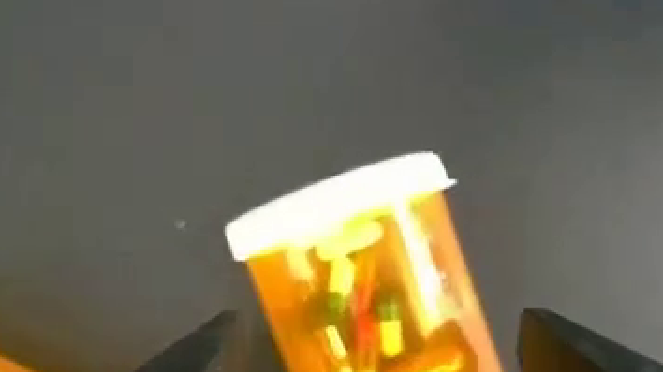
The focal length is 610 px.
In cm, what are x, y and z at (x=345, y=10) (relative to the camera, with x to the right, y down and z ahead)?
(0.4, -4.4, 15.9)

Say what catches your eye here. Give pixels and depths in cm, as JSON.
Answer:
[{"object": "orange bottle", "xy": [384, 356], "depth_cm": 11.3}]

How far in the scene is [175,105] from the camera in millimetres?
150

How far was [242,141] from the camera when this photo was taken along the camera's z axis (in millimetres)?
149

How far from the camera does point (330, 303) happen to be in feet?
0.376

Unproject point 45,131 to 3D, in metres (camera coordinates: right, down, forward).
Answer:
(-0.067, -0.013, 0.147)

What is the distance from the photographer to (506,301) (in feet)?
0.477

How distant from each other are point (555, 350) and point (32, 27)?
0.138 meters

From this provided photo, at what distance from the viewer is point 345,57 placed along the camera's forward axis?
0.156 metres

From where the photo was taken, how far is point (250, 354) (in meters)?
0.138

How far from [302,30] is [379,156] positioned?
3.7 cm

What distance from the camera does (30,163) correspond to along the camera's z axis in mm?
145

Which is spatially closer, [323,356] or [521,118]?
[323,356]

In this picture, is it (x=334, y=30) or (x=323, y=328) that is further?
(x=334, y=30)

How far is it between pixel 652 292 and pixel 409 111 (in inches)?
2.98

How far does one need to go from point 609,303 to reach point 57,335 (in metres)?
0.131

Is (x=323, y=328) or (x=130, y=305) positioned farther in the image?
(x=130, y=305)

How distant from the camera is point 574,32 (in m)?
0.162
